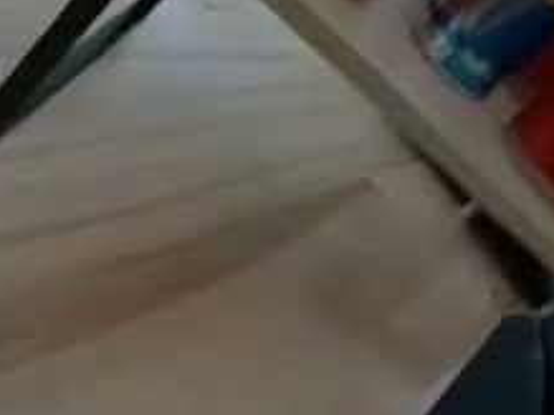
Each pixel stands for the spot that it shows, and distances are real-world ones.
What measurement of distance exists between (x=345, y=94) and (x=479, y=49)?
0.31m

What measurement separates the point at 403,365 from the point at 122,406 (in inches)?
7.57

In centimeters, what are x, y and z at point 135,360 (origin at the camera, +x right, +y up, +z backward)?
(-5.6, -6.3, -36.0)

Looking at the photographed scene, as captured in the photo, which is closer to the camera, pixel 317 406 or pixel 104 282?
pixel 104 282

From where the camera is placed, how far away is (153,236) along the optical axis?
41.7cm

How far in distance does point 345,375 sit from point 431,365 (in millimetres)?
84

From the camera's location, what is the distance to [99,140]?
44.0 cm

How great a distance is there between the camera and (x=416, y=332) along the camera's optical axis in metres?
0.51

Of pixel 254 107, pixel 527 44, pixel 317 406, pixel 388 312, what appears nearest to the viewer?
pixel 527 44

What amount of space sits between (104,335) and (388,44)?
170 mm

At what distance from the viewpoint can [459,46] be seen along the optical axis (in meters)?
0.37

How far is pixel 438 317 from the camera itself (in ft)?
1.78

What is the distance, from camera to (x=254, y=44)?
62.6cm

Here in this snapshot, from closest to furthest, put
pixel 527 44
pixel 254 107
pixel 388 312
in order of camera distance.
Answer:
pixel 527 44 < pixel 388 312 < pixel 254 107

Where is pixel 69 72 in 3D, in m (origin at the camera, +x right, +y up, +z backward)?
(-0.103, 0.070, -0.458)

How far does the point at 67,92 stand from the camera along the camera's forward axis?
1.471 ft

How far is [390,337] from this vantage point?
0.49 meters

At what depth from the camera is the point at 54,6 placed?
49.1 cm

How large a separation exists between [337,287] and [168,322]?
5.25 inches

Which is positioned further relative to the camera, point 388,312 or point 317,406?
point 388,312

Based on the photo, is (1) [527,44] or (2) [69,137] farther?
(2) [69,137]

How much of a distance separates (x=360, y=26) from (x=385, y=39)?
1.5cm

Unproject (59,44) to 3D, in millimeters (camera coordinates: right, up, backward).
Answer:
(-82, 64, -350)
